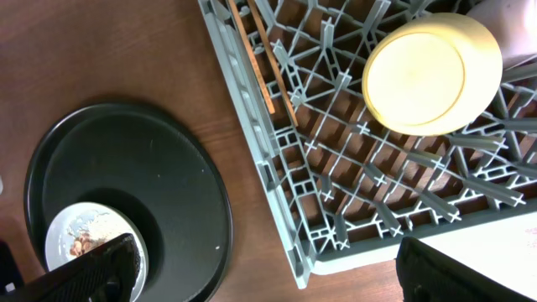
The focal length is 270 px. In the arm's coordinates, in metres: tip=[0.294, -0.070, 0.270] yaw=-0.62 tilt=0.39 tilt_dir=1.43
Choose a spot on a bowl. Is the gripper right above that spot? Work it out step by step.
Bowl: pixel (419, 71)
Spot straight below the gripper: (305, 161)
Error right in the picture ≈ 0.103 m
Error up in the picture ≈ 0.093 m
Picture right, in the arm's axes = (cos(yaw), sin(yaw)) = (cos(-0.62), sin(-0.62)) = (0.814, -0.581)
Picture up, in the arm's axes = (-sin(yaw), cos(yaw)) = (0.581, 0.814)
Move = error right × picture right + error up × picture up = 0.103 × (0.814, -0.581) + 0.093 × (0.581, 0.814) = (0.138, 0.016) m
Goal = tip + move = (0.294, -0.070) + (0.138, 0.016) = (0.432, -0.054) m
Distance to move = √(0.138² + 0.016²) = 0.139 m
Lined up (within 0.02 m)? 0.139 ≥ 0.02, so no
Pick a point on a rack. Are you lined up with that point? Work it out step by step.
Rack: pixel (352, 168)
Spot straight below the gripper: (305, 161)
Error right in the picture ≈ 0.061 m
Error up in the picture ≈ -0.008 m
Picture right, in the arm's axes = (cos(yaw), sin(yaw)) = (cos(-0.62), sin(-0.62)) = (0.814, -0.581)
Picture up, in the arm's axes = (-sin(yaw), cos(yaw)) = (0.581, 0.814)
Move = error right × picture right + error up × picture up = 0.061 × (0.814, -0.581) + (-0.008) × (0.581, 0.814) = (0.045, -0.042) m
Goal = tip + move = (0.294, -0.070) + (0.045, -0.042) = (0.339, -0.112) m
Distance to move = √(0.045² + (-0.042)²) = 0.062 m
Lined up (within 0.02 m)? 0.062 ≥ 0.02, so no
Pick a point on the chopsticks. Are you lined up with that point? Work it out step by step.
Chopsticks: pixel (258, 70)
Spot straight below the gripper: (305, 161)
Error right in the picture ≈ -0.060 m
Error up in the picture ≈ 0.115 m
Picture right, in the arm's axes = (cos(yaw), sin(yaw)) = (cos(-0.62), sin(-0.62)) = (0.814, -0.581)
Picture up, in the arm's axes = (-sin(yaw), cos(yaw)) = (0.581, 0.814)
Move = error right × picture right + error up × picture up = -0.060 × (0.814, -0.581) + 0.115 × (0.581, 0.814) = (0.018, 0.128) m
Goal = tip + move = (0.294, -0.070) + (0.018, 0.128) = (0.312, 0.058) m
Distance to move = √(0.018² + 0.128²) = 0.129 m
Lined up (within 0.02 m)? 0.129 ≥ 0.02, so no
